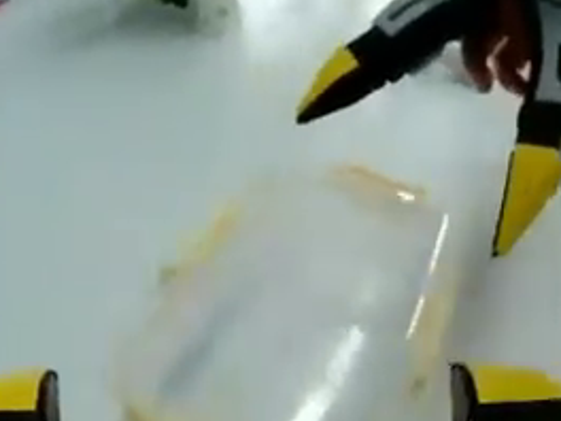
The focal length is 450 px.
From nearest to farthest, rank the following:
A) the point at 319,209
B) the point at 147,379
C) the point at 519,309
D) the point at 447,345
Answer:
the point at 147,379, the point at 447,345, the point at 519,309, the point at 319,209

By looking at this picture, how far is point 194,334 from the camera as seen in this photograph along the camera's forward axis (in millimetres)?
246

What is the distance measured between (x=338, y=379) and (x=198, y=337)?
8.1 cm

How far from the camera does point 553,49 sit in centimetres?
17.1

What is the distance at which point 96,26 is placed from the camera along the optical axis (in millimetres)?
641

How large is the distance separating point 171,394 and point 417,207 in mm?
232

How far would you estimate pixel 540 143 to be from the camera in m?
0.171

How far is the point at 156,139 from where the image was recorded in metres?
0.396

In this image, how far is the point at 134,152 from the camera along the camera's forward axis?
0.377 meters

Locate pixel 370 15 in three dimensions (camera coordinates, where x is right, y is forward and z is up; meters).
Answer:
(0.169, 0.758, 0.350)

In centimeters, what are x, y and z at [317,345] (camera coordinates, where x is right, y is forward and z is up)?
(2.1, 24.8, -7.7)

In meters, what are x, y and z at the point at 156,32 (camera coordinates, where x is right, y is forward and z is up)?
(-0.185, 0.618, 0.263)

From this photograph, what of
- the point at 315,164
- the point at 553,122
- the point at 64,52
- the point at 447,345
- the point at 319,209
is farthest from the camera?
the point at 64,52

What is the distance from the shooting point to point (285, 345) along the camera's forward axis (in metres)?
0.246

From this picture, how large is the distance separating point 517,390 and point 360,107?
1.348ft

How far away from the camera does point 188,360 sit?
0.233 meters

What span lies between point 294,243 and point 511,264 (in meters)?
0.163

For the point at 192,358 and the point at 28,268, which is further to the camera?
the point at 28,268

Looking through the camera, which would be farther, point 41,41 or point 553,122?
point 41,41

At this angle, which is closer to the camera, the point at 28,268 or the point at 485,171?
the point at 28,268

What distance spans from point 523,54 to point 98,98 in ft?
1.338

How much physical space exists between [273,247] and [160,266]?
7.6cm

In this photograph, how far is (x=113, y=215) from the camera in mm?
314
